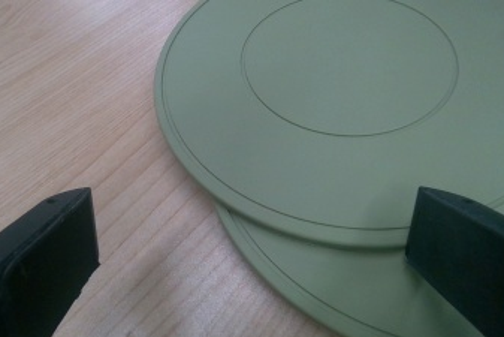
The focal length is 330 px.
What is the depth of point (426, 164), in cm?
9.8
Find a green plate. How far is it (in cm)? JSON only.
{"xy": [356, 288], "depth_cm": 8.6}
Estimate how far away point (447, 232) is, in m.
0.073
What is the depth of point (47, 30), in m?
0.196
